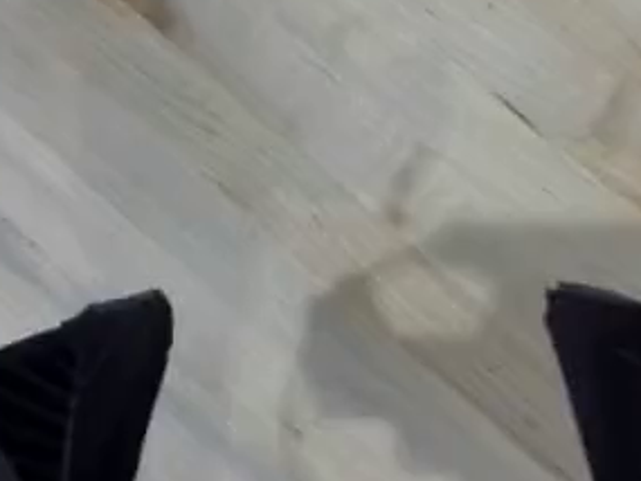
Q: What's the length of the vector from the spot at (100, 246) to the spot at (608, 237)?
Options: 0.075 m | 0.278 m | 0.144 m
A: 0.278 m
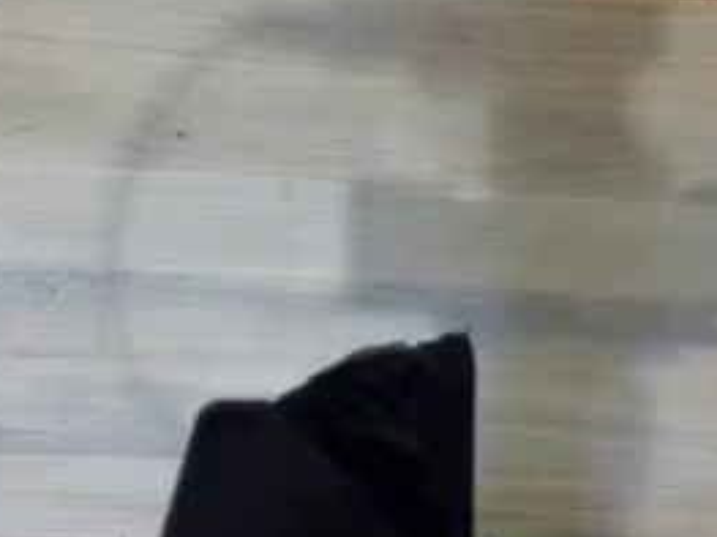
Q: What's the length of the vector from the spot at (620, 317) to the spot at (184, 328)?
Options: 0.432 m | 0.204 m
A: 0.204 m
